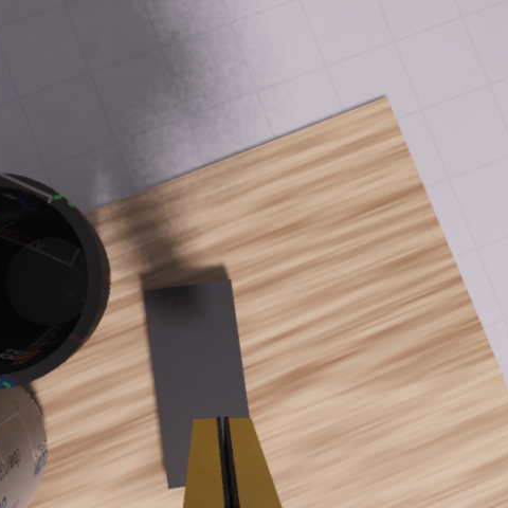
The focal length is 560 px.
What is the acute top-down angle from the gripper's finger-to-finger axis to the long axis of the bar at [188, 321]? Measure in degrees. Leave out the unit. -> 83
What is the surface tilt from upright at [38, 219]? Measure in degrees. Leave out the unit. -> 12
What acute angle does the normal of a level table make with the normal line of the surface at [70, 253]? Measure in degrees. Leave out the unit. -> 0
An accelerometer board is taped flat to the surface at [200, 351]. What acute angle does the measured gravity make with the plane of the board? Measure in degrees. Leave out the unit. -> 90
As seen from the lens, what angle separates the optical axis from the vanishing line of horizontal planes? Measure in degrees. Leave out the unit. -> 83
